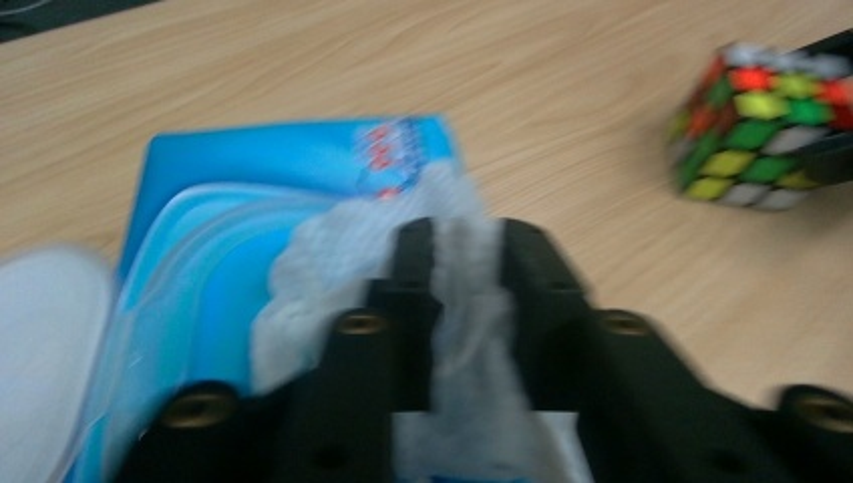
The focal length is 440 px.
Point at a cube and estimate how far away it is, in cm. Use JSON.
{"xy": [769, 105], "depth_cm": 19.4}
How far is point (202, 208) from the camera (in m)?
0.141
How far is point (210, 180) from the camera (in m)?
0.149
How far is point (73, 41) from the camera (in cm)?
29.5
